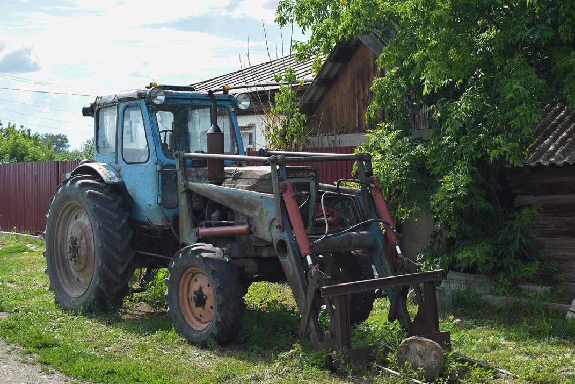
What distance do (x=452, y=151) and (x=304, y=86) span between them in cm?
706

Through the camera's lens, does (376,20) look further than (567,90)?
Yes

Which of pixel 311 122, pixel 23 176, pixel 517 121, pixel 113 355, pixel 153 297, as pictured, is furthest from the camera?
pixel 23 176

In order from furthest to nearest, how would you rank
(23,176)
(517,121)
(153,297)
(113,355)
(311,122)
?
(23,176)
(311,122)
(153,297)
(517,121)
(113,355)

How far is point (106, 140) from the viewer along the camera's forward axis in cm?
805

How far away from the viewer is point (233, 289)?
19.2 feet

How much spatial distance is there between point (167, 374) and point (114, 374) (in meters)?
0.50

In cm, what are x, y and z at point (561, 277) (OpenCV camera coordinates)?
(373, 116, 787)

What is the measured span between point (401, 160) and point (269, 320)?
3180 mm

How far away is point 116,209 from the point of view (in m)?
7.43

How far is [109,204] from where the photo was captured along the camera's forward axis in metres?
7.43

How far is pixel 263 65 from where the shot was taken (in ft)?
64.4

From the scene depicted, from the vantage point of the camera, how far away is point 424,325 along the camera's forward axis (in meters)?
5.66

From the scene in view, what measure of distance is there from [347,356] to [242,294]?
1431 mm

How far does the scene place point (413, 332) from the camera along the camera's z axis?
18.6 ft

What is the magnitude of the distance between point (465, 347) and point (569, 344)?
1.29 m

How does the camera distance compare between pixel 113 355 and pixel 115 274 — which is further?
pixel 115 274

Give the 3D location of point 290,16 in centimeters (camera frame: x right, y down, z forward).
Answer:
(5, -339, 1117)

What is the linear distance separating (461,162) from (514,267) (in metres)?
1.65

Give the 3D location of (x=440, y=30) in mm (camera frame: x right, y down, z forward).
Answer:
(2044, -2156, 7708)

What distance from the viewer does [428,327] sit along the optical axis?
18.5ft

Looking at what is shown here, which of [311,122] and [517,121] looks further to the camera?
[311,122]

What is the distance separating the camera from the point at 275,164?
19.1 feet
